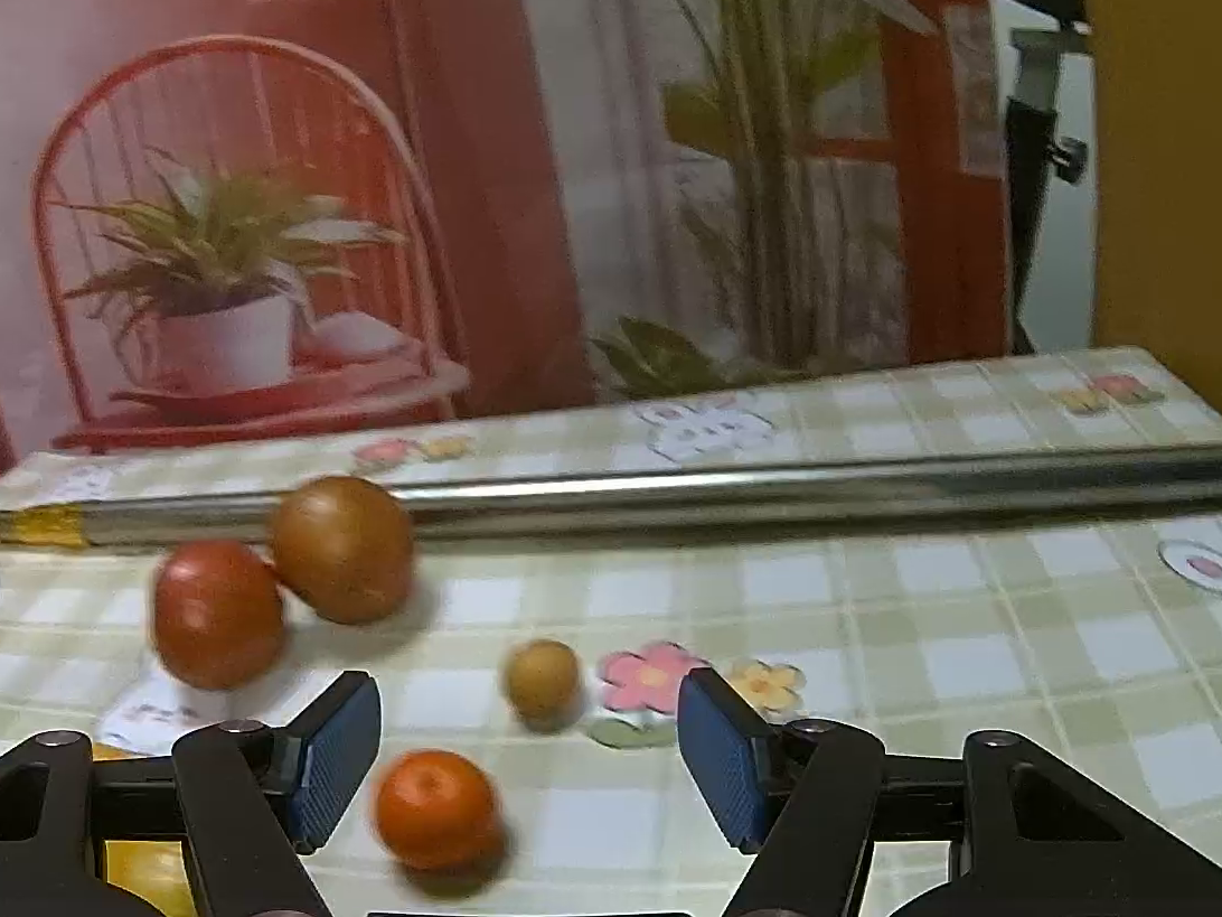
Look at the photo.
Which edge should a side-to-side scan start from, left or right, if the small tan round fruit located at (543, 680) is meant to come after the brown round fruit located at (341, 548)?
Left.
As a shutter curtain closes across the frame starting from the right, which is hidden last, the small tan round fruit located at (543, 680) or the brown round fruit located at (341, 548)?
The brown round fruit.
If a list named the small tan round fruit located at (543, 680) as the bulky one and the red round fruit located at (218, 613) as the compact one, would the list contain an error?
Yes.
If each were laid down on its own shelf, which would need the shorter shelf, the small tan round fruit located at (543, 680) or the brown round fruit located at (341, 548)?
The small tan round fruit.
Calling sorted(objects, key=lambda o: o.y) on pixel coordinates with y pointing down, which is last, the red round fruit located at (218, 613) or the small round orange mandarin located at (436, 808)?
The small round orange mandarin.
